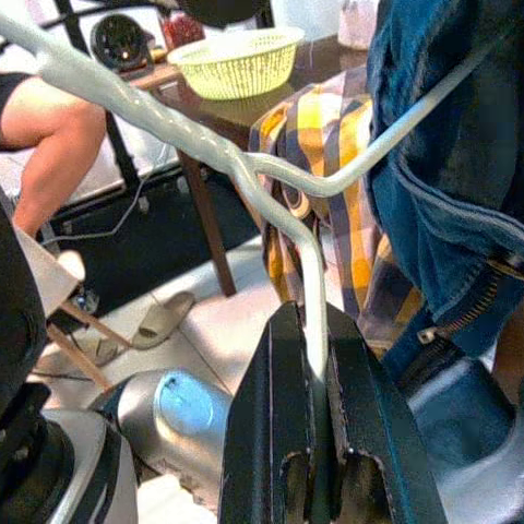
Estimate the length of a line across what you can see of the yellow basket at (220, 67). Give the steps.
Actual size: about 22.7 cm
Edge pixels: (182, 73), (293, 56)
Apparent size = sqrt((293 - 182)^2 + (73 - 56)^2) = 112 px
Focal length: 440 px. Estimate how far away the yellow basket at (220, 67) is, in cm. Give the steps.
Distance = focal length * actual size / apparent size = 440 * 22.7 / 112 = 89.2 cm
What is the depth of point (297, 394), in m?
0.073
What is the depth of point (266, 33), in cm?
97.6
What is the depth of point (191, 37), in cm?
130.6
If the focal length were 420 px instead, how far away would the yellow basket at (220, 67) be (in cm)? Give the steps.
Distance = focal length * actual size / apparent size = 420 * 22.7 / 112 = 85.1 cm
